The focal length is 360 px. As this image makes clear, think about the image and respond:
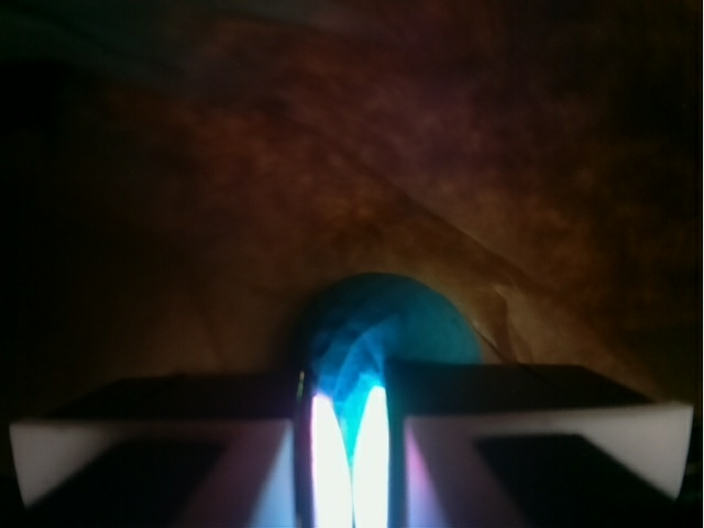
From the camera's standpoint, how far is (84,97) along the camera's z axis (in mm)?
63

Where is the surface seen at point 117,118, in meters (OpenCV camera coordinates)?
(-0.041, -0.028, 0.065)

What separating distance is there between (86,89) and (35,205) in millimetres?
25

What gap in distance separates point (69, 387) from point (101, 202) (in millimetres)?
37

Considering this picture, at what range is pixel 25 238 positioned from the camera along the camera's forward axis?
0.069 meters

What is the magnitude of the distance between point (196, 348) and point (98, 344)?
1.9 centimetres

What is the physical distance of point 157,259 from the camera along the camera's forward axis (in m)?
0.075

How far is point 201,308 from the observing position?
76mm

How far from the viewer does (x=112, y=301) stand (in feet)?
0.237

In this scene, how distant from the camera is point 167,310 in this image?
75mm

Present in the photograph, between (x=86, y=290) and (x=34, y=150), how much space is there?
0.029 m

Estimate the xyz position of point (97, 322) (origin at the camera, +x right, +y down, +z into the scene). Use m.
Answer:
(-0.048, 0.011, 0.071)

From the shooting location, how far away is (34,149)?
65 mm

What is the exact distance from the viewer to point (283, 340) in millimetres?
79

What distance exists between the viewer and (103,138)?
67mm

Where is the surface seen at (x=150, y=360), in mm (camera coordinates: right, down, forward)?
(-37, 18, 72)

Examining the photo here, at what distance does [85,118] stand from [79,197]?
1.5cm

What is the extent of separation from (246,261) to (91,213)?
1.28 inches
